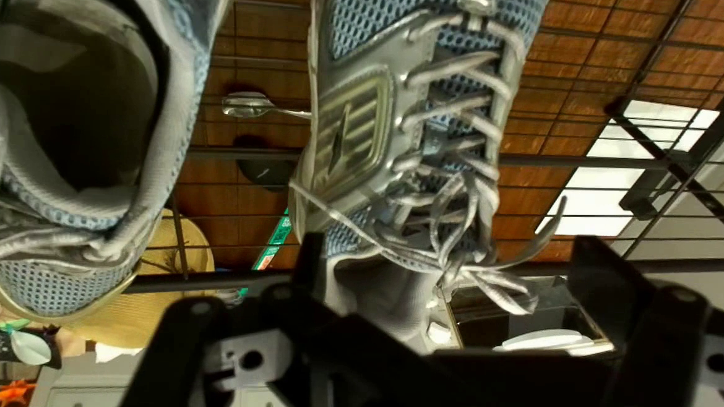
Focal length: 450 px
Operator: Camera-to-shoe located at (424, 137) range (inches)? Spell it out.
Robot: eight inches
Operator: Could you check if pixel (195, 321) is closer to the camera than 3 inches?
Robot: no
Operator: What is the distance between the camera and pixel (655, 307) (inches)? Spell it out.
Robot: four inches
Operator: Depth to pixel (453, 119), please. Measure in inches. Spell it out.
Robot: eight inches
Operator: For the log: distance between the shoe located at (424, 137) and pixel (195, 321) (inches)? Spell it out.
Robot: five inches
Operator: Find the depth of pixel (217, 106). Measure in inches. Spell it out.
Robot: twenty-three inches
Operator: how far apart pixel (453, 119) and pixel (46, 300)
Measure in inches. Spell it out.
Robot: eight inches
